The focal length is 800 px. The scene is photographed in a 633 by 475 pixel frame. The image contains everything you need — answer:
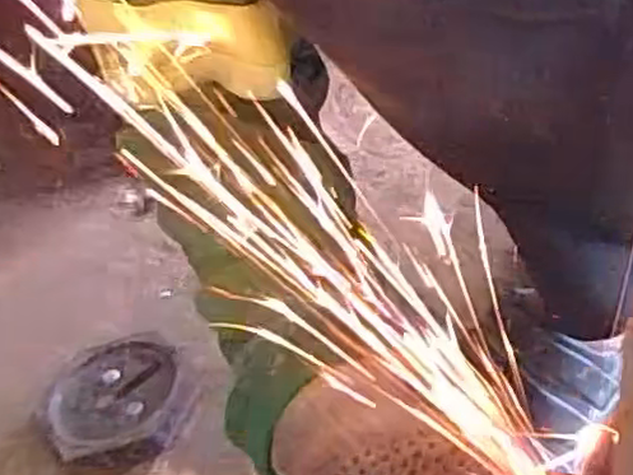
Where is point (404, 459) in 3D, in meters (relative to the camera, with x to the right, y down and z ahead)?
(0.030, 0.075, 0.269)

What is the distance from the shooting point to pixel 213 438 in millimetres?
597

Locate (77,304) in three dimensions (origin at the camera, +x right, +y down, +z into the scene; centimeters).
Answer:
(-18.5, 5.8, 73.8)

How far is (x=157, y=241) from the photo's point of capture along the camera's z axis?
0.768 meters

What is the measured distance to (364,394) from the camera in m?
0.248

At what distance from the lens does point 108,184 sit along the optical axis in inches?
32.02

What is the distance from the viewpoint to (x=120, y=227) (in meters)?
0.785

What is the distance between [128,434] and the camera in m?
0.579

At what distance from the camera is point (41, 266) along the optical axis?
76.8 centimetres

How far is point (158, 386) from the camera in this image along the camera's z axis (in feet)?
2.013

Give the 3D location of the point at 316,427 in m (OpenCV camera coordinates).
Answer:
(0.002, 0.069, 0.295)

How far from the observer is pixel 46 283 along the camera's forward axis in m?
0.756
